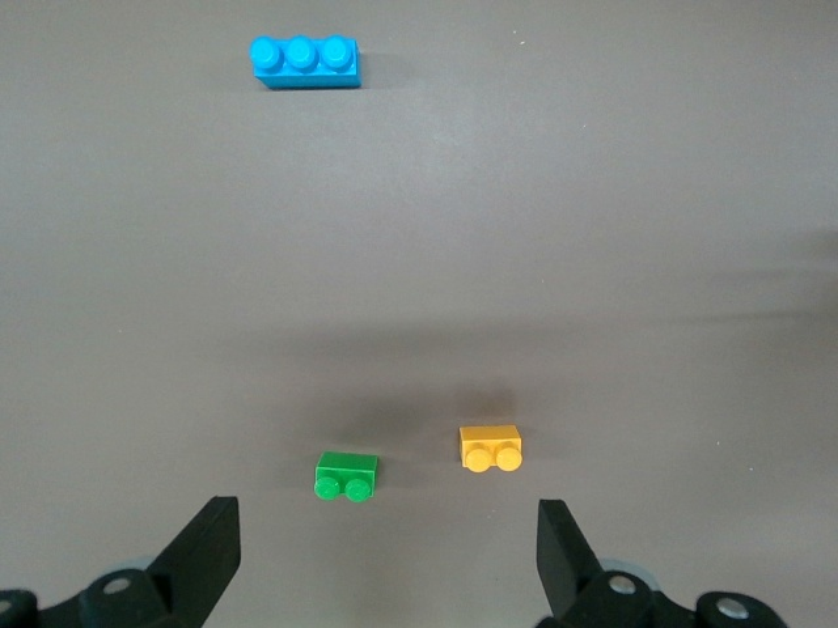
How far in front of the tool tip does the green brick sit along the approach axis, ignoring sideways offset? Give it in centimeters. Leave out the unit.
35.9
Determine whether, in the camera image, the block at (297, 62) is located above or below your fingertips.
above
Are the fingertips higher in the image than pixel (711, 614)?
yes
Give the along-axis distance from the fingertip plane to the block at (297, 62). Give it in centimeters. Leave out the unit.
30.9
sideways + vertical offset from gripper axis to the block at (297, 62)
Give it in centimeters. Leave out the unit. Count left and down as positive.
[10.2, -26.6]
